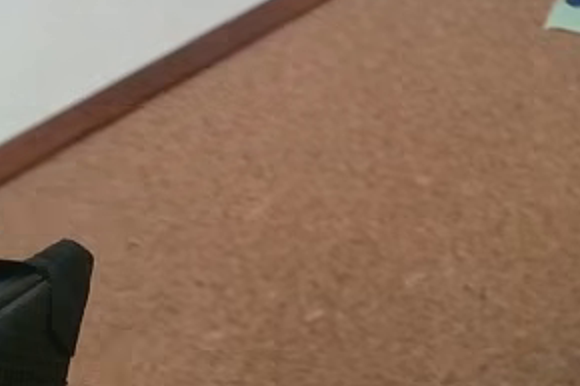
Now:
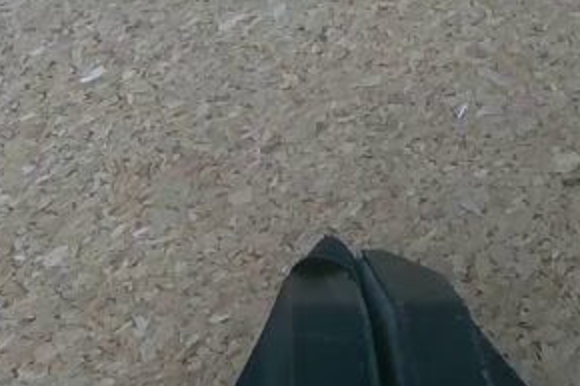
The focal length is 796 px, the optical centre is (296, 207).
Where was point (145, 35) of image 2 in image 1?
[350, 285]
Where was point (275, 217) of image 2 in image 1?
out of view
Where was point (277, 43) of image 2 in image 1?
[449, 298]
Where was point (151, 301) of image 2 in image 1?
out of view
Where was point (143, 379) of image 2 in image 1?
out of view
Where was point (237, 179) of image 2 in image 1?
out of view
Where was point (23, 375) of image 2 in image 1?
out of view
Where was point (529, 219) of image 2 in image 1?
out of view
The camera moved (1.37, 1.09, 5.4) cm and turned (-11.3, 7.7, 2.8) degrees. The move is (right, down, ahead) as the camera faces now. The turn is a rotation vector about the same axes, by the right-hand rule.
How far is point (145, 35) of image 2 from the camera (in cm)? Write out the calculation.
Match in image 1: (350, 285)
Lens distortion: small
Corrected for the turn = (350, 285) rotated by (11.3, -7.7, -2.8) degrees = (242, 127)
Shift in x = 242 − 145 = 97 px
Pixels from centre = 242 − 296 = -54 px
Depth = (focal length × move right − pixels from centre × move ahead) ÷ shift = (796 × 1.37 − (-54) × 5.4) ÷ 97 = (1090.52 − (-291.6)) ÷ 97 = 1382.12 ÷ 97 = 14.2 cm
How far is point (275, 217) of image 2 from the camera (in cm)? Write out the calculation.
Match in image 1: out of view, so can't triangulate
Depth ≈ 11.4 cm
